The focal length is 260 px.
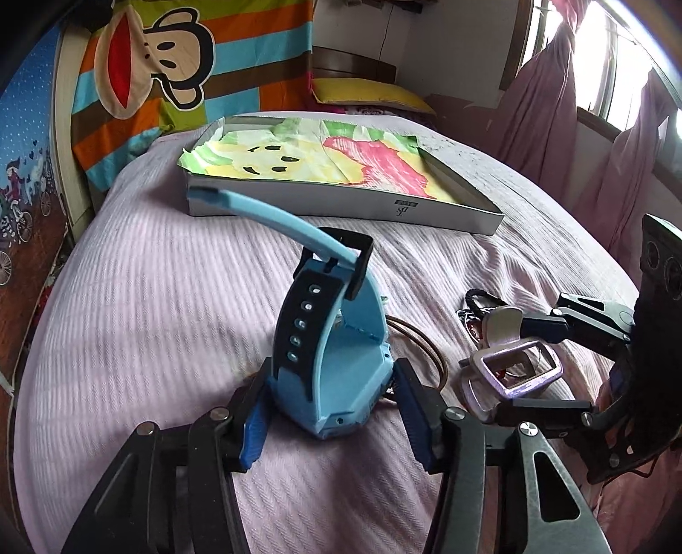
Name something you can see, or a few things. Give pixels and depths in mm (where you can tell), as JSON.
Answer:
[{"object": "bed", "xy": [149, 298], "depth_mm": 108}, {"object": "paper-lined box", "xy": [341, 209], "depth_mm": 208}, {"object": "blue watch", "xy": [328, 362]}]

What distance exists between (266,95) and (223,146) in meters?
1.16

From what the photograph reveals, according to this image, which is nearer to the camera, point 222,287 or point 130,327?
point 130,327

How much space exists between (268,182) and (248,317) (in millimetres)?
101

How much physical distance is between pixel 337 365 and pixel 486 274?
194 millimetres

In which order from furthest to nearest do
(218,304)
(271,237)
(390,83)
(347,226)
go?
(390,83) > (347,226) > (271,237) > (218,304)

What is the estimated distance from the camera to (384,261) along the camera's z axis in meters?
0.19

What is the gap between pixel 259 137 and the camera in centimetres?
31.4

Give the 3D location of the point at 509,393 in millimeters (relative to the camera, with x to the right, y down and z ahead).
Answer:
(79, 44, 96)

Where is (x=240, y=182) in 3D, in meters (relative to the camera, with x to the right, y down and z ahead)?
(-0.067, -0.080, 0.161)

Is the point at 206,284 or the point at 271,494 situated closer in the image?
the point at 271,494

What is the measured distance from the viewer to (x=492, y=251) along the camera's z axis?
0.801ft

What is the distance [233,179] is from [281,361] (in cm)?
13.9

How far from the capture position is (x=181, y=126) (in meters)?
0.84

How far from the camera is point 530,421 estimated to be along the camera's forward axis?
8.5 cm

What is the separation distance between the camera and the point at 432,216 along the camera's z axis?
9.24 inches

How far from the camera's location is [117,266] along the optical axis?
11.1 cm

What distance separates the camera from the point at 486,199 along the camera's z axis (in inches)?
11.93
